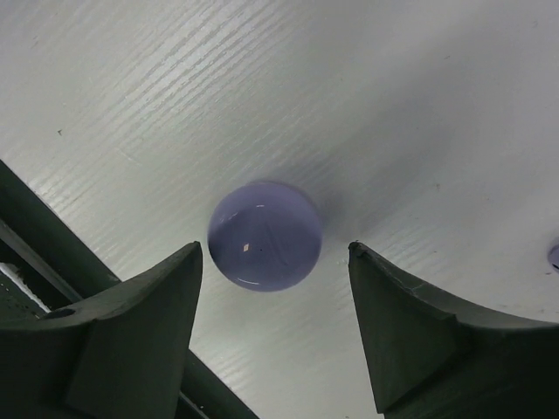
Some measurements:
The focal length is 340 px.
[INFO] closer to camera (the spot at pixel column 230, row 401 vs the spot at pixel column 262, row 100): The spot at pixel column 262, row 100
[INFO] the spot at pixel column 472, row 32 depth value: 4.9 in
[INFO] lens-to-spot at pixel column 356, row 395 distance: 7.4 in
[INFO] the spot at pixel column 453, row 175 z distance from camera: 5.7 in
